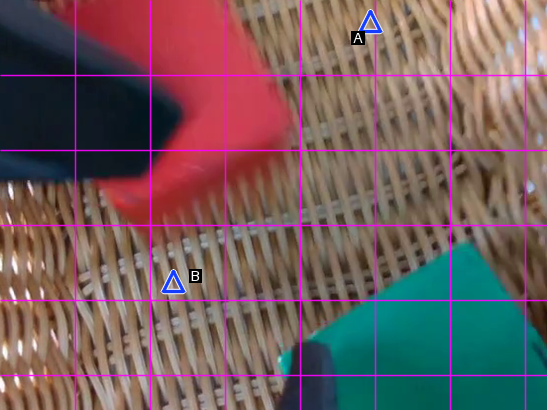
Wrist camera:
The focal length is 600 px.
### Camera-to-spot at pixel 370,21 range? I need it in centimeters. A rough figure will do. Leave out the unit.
20

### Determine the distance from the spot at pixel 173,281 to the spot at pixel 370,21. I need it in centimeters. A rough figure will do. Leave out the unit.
11

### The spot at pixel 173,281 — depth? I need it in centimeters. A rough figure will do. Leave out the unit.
19

